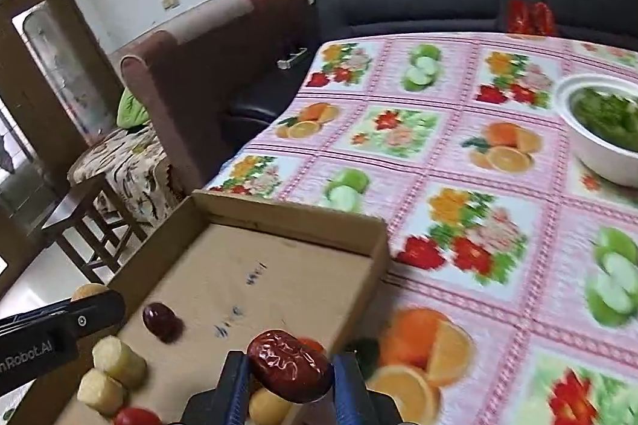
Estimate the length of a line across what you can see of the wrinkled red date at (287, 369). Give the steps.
Actual size ≈ 2.0 cm
Edge pixels: (278, 397), (298, 338)
Apparent size = √((298 - 278)² + (397 - 338)²) = 62 px
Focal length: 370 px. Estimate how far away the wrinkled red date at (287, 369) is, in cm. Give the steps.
Depth = focal length × actual size / apparent size = 370 × 2.0 / 62 = 11.9 cm
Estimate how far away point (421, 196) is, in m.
0.30
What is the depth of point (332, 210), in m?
0.27
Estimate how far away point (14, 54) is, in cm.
193.9
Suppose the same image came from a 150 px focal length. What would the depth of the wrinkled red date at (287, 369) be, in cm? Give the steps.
Depth = focal length × actual size / apparent size = 150 × 2.0 / 62 = 4.8 cm
